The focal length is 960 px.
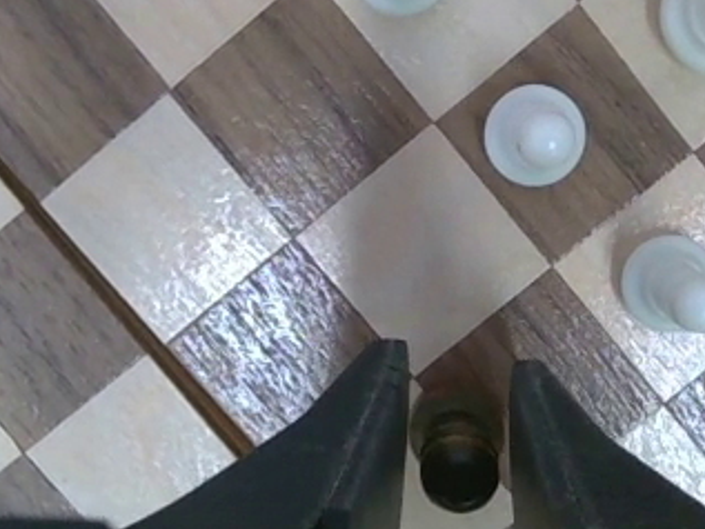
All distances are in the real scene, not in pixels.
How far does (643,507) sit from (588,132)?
0.08 metres

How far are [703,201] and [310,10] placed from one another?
0.07 meters

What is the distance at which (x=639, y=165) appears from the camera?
15.2cm

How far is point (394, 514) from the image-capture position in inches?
5.01

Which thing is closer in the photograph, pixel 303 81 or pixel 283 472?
pixel 283 472

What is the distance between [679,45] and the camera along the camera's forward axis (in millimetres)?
143

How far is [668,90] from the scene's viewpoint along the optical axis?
150 mm

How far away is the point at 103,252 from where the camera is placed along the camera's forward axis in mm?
163

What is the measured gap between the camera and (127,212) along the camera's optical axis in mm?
161

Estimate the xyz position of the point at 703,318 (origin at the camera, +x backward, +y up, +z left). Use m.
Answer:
(-0.133, -0.008, -0.051)

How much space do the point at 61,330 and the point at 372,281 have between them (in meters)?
0.05

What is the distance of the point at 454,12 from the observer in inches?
5.96

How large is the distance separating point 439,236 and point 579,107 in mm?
31

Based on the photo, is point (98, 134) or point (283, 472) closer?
point (283, 472)

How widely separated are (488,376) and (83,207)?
0.07m

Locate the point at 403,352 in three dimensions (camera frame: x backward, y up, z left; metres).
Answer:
(-0.144, -0.013, -0.008)

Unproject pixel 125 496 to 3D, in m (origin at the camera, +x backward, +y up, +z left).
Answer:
(-0.170, -0.040, 0.038)

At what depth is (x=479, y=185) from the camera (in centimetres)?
15.5

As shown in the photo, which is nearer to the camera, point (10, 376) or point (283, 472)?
point (283, 472)

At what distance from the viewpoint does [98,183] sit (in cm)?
16.1

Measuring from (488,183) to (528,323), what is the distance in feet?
0.08
